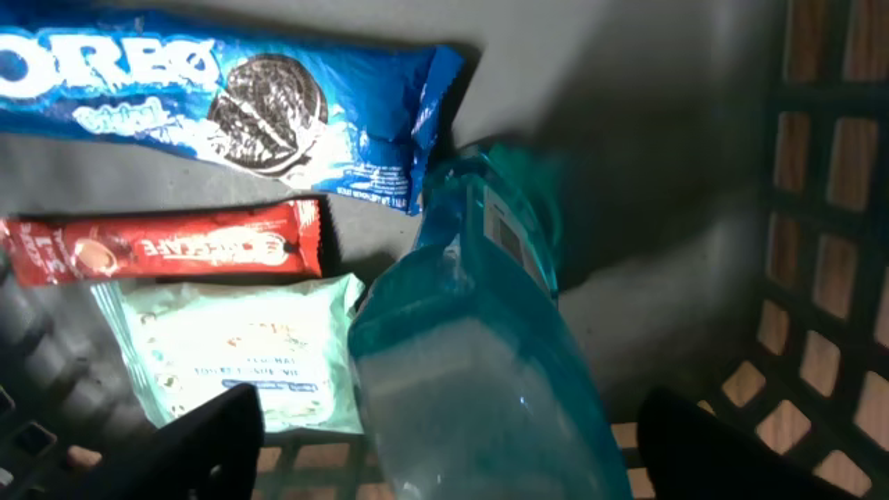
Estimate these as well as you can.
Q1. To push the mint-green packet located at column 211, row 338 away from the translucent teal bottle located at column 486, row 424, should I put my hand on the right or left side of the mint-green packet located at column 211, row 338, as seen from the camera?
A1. right

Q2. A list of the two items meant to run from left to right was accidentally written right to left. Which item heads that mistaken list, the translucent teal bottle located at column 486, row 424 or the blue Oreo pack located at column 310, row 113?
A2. the translucent teal bottle

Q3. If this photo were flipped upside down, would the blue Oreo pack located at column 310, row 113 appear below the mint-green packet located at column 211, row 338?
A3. yes

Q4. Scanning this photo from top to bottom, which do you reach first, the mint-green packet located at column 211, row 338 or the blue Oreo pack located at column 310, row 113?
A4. the blue Oreo pack

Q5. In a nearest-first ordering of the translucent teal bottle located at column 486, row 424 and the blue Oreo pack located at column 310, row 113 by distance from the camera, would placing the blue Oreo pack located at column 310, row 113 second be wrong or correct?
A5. correct

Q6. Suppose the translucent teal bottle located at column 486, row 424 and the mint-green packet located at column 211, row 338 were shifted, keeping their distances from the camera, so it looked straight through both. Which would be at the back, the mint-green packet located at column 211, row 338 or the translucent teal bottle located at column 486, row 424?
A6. the mint-green packet

